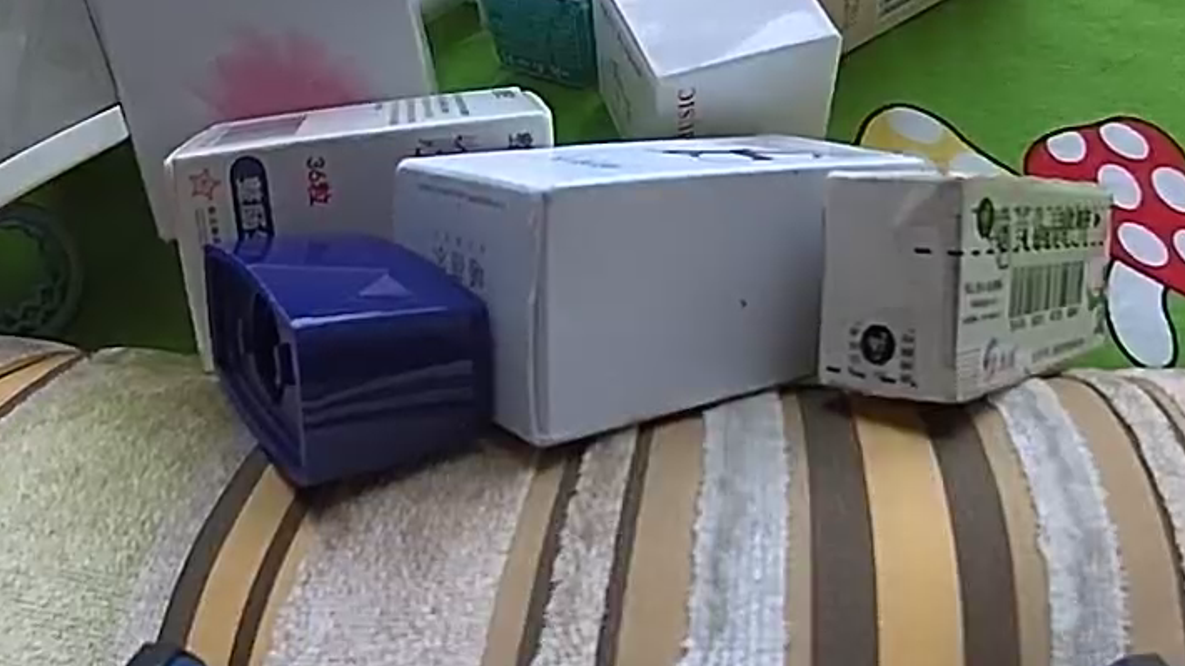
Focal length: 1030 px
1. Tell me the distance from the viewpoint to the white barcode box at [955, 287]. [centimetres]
14.0 cm
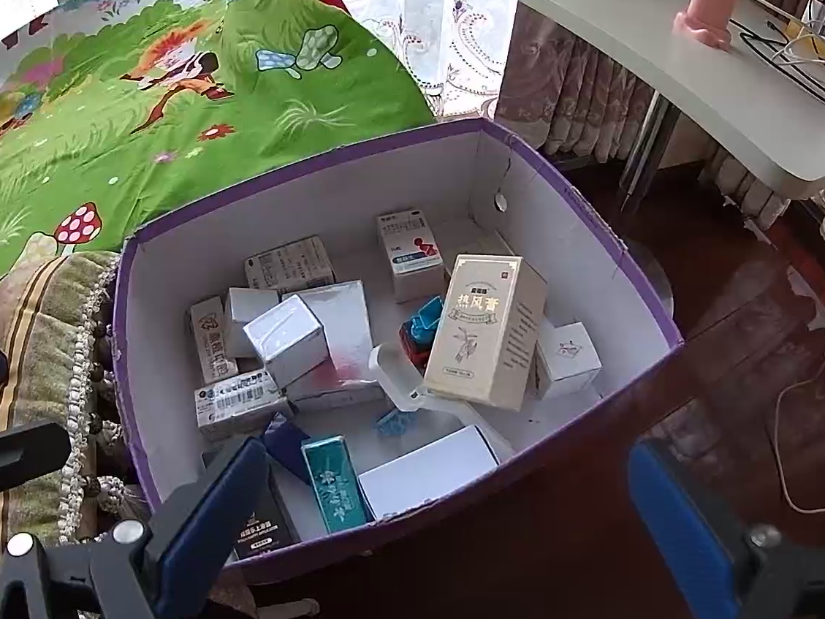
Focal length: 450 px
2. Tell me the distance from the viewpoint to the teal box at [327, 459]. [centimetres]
25.0 cm
